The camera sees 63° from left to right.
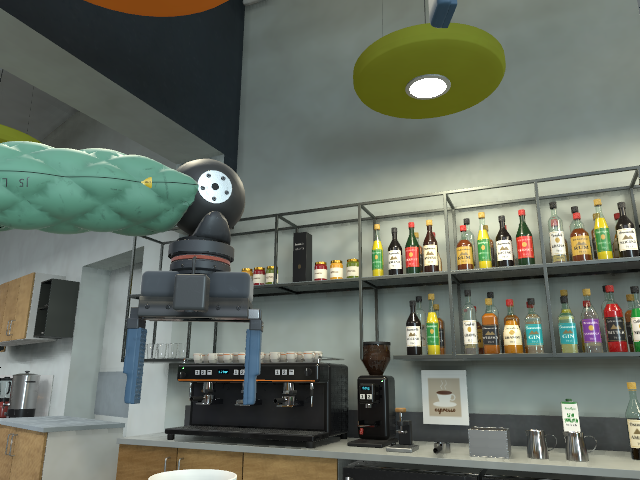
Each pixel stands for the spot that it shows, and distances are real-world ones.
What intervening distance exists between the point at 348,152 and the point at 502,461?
2048 millimetres

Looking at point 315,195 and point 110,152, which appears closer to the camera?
point 110,152

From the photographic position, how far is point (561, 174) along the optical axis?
285.1cm

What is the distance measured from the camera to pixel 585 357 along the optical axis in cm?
236.6

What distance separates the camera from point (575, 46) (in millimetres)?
2991

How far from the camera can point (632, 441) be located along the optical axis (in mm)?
2166

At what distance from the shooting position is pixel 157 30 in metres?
3.116

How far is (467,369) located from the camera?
2.800 metres

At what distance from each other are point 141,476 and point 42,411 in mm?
2737

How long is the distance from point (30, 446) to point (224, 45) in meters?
3.128

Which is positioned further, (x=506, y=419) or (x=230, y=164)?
(x=230, y=164)

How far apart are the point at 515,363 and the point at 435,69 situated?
1544 mm

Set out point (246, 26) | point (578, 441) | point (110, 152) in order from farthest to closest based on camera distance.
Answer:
point (246, 26) > point (578, 441) > point (110, 152)

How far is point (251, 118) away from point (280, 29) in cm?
72.8

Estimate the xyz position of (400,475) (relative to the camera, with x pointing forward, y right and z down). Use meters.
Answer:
(2.293, 0.355, 1.039)

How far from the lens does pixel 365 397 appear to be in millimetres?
2619

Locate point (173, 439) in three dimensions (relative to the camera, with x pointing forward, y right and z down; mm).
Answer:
(2800, -789, 1074)

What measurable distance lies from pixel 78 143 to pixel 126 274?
1780 mm

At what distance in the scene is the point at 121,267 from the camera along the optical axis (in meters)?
4.997

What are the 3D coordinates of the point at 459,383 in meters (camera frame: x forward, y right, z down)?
(2.770, 0.743, 0.765)

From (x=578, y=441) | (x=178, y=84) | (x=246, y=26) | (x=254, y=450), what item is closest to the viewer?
(x=578, y=441)

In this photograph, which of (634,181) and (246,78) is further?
(246,78)

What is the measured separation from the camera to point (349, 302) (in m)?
3.161
